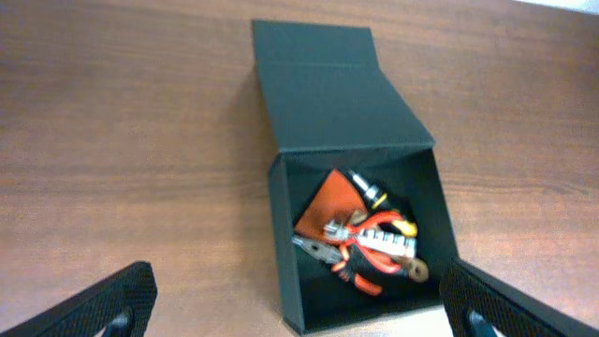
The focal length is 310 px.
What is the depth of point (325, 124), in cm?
36.7
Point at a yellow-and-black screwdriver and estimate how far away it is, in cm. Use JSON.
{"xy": [375, 197], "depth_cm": 40.5}
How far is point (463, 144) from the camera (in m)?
0.495
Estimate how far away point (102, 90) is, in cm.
38.0
